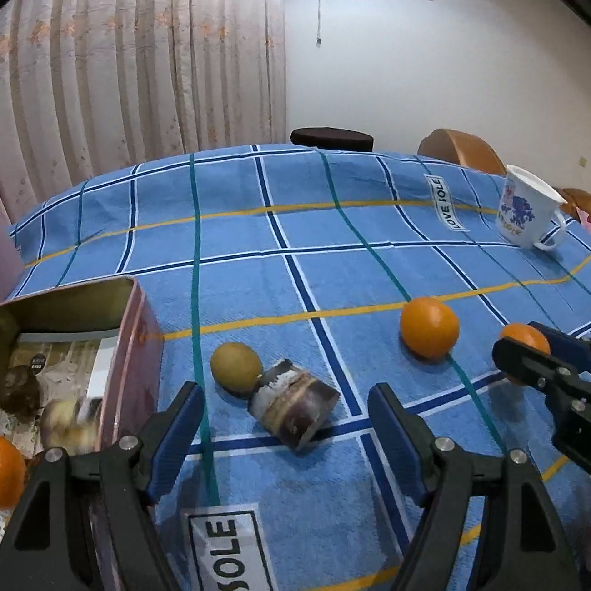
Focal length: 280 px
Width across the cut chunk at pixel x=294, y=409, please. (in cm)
3.3
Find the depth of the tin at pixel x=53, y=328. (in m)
0.160
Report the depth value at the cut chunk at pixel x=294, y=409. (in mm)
108
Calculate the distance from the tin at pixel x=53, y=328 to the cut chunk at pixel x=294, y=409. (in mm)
189
